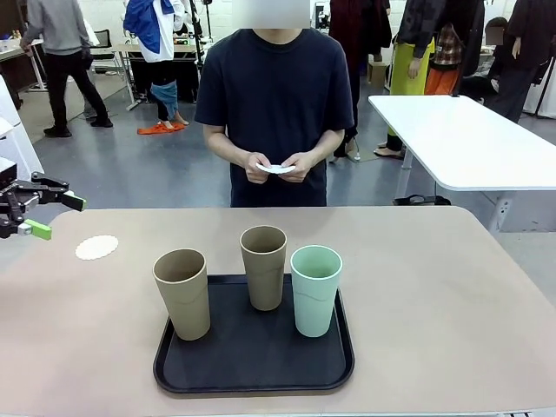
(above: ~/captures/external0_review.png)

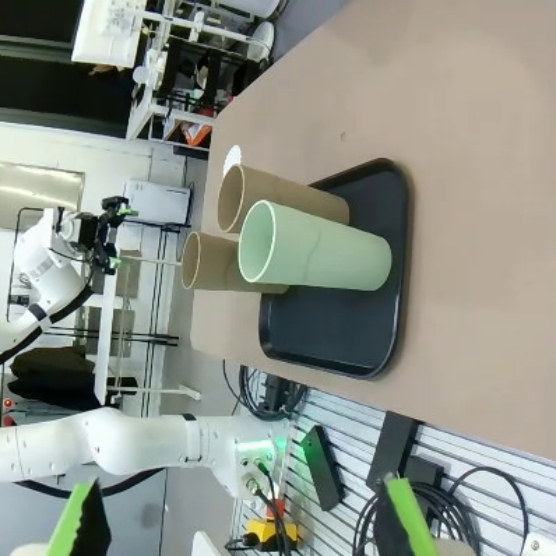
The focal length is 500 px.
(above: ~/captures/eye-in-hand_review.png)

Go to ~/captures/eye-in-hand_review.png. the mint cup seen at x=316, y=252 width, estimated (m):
0.08
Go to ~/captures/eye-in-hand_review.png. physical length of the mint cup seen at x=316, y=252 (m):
0.17
